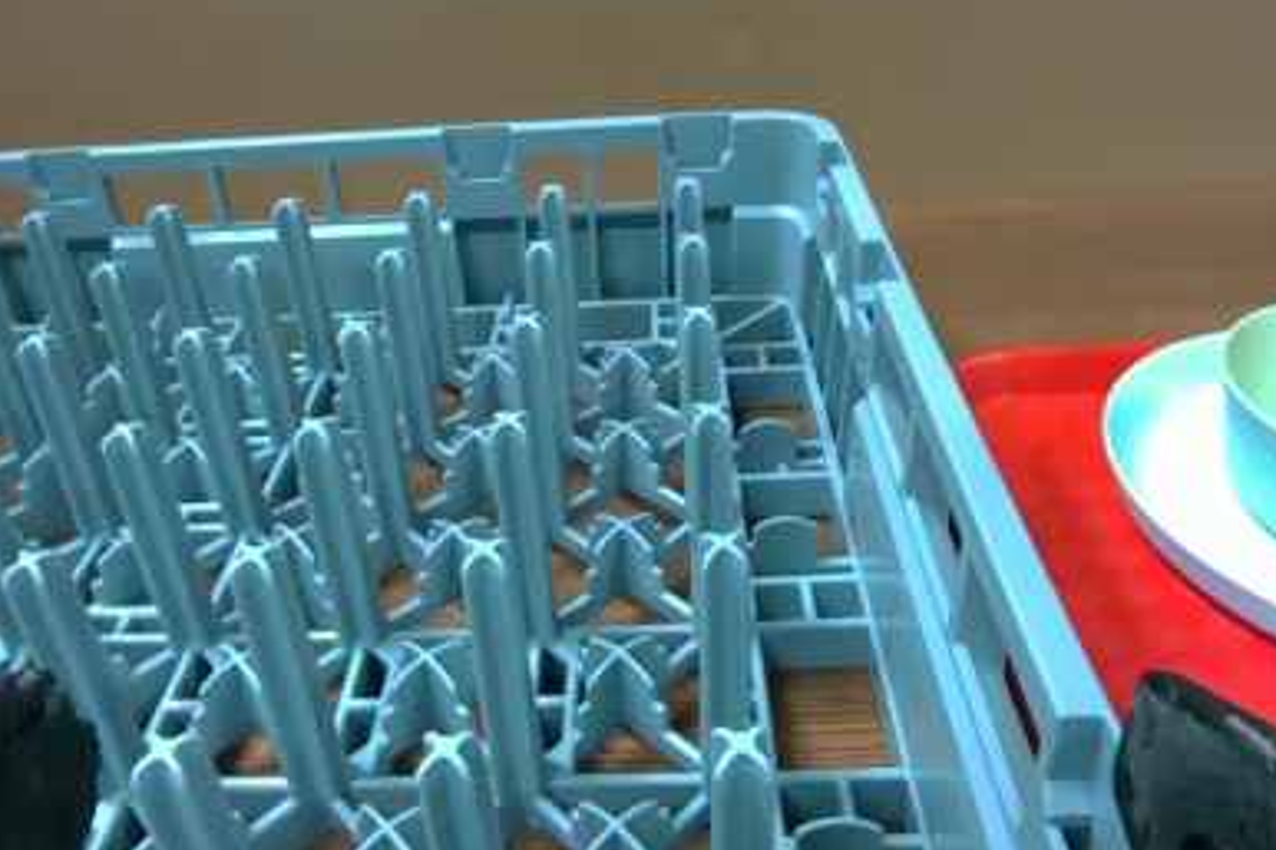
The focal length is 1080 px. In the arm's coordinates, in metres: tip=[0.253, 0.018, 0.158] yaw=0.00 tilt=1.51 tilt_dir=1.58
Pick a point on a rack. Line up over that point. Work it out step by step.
Rack: at (540, 544)
Spot straight below the gripper: below the image
Error right in the image ≈ -0.026 m
Error up in the image ≈ 0.166 m
Image right, in the arm's axes = (cos(yaw), sin(yaw)) = (cos(0.00), sin(0.00)) = (1.000, 0.000)
Image up, in the arm's axes = (-sin(yaw), cos(yaw)) = (0.000, 1.000)
Move = error right × image right + error up × image up = -0.026 × (1.000, 0.000) + 0.166 × (0.000, 1.000) = (-0.026, 0.166) m
New position = tip + move = (0.253, 0.018) + (-0.026, 0.166) = (0.227, 0.184) m
Length of the move = √((-0.026)² + 0.166²) = 0.168 m
Lined up already (within 0.02 m)? 0.168 ≥ 0.02, so no
